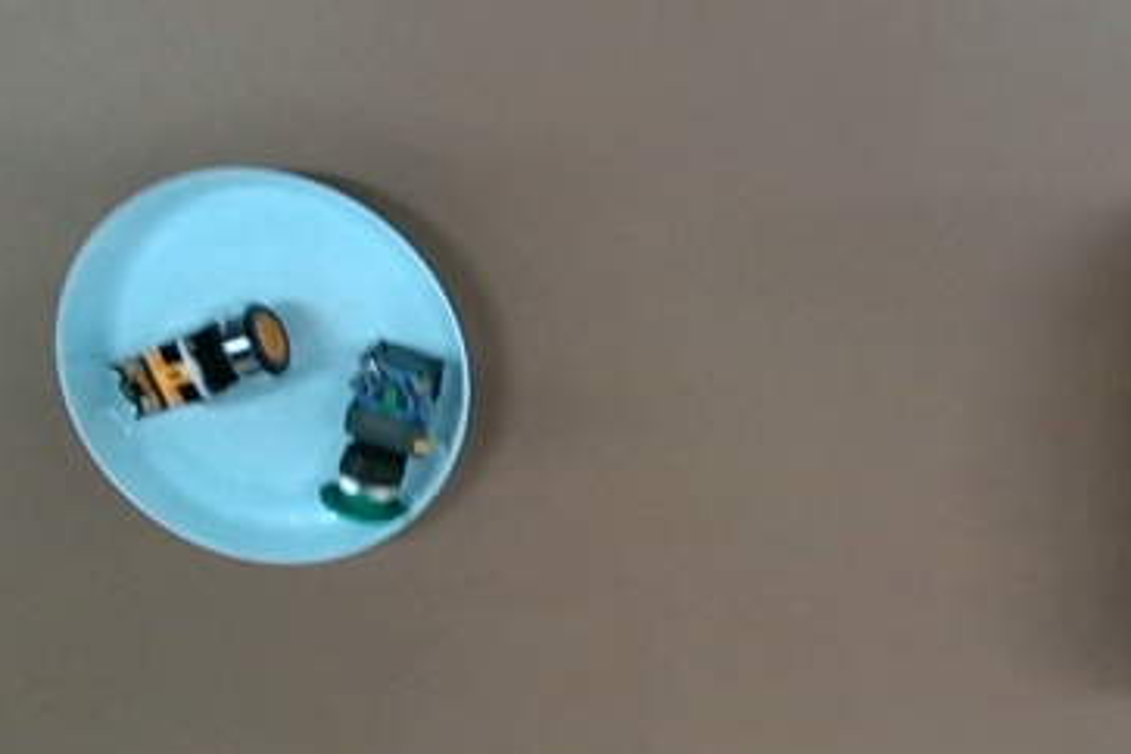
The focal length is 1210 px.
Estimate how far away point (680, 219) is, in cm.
54.2
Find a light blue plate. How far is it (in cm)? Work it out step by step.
Position in the image: (229, 472)
Endpoints: (60, 366), (468, 366)
Size in pixels = 468 − 60 = 408 px
True size ≈ 18.6 cm
Distance from the camera = focal length × true size ÷ size in pixels = 1210 × 18.6 ÷ 408 = 55.2 cm
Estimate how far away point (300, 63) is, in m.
0.522
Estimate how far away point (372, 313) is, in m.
0.553
